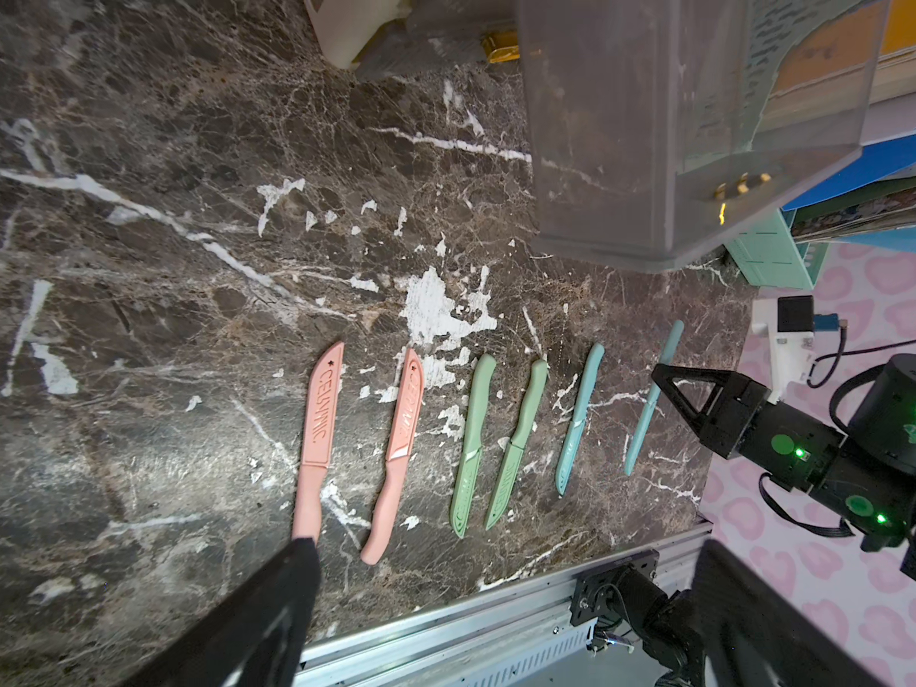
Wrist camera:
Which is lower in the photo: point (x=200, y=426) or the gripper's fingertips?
the gripper's fingertips

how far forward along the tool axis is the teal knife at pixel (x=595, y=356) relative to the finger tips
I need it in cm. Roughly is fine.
roughly 32 centimetres

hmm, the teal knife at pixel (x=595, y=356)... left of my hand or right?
right

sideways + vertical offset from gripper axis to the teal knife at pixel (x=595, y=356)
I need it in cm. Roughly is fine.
right by 10 centimetres / down by 12 centimetres

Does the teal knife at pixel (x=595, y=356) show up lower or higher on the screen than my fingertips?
higher

